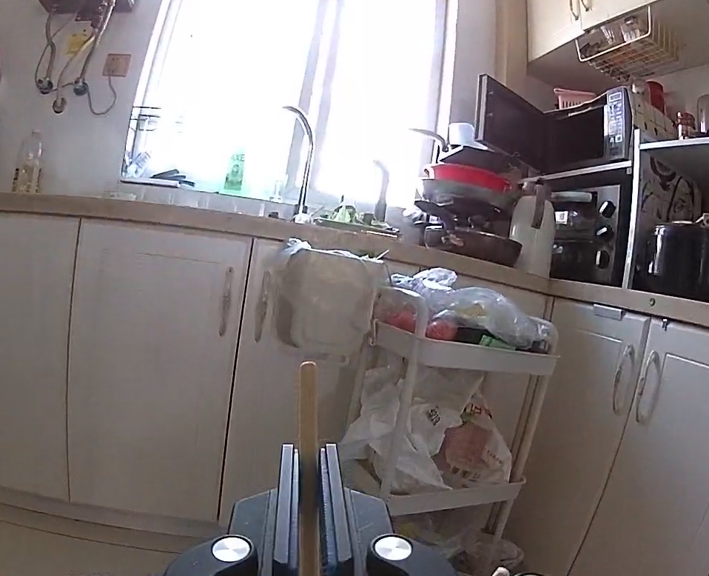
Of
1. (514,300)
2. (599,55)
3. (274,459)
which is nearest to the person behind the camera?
(274,459)

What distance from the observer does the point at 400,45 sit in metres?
1.636

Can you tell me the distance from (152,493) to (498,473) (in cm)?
78.0

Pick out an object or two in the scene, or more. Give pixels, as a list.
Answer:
- chopstick (307, 409)

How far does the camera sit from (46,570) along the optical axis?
2.170 ft

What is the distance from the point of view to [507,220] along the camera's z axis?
1.338 m

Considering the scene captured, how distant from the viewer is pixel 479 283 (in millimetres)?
1059

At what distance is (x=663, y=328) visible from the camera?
744 millimetres

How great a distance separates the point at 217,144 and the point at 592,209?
3.929ft

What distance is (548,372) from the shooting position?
2.785 ft

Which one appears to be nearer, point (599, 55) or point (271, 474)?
point (271, 474)

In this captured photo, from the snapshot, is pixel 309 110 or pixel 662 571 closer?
pixel 662 571

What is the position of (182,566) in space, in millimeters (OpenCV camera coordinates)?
(-30, 49, 65)

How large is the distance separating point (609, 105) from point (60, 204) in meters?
1.522

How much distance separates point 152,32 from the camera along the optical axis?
129.8cm

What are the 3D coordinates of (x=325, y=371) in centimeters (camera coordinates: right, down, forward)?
(-6.2, 17.7, 96.1)

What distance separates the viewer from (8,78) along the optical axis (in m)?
1.133

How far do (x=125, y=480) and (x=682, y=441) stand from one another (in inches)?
46.17
